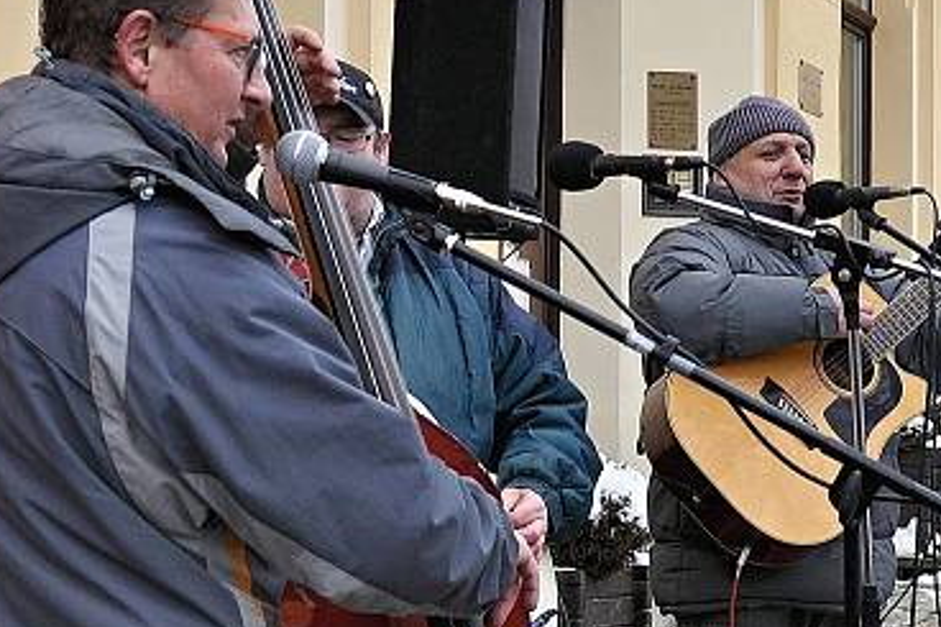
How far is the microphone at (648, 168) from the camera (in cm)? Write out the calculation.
Edge pixels: (547, 166), (705, 166)
Actual size parallel to the image plane ≈ 24.4 cm
Size in pixels = 705 - 547 = 158 px
Focal length ≈ 2210 px
Distance from the camera = focal length · actual size / size in pixels = 2210 · 24.4 / 158 = 341.3 cm
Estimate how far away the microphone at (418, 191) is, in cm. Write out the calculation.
Edge pixels: (278, 142), (524, 235)
Actual size parallel to the image plane ≈ 29.1 cm
Size in pixels = √((524 - 278)² + (235 - 142)²) = 263 px
Distance from the camera = focal length · actual size / size in pixels = 2210 · 29.1 / 263 = 244.5 cm
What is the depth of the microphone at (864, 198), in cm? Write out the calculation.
Edge pixels: (803, 194), (923, 194)
Actual size parallel to the image plane ≈ 19.8 cm
Size in pixels = 923 - 803 = 120 px
Distance from the camera = focal length · actual size / size in pixels = 2210 · 19.8 / 120 = 364.6 cm
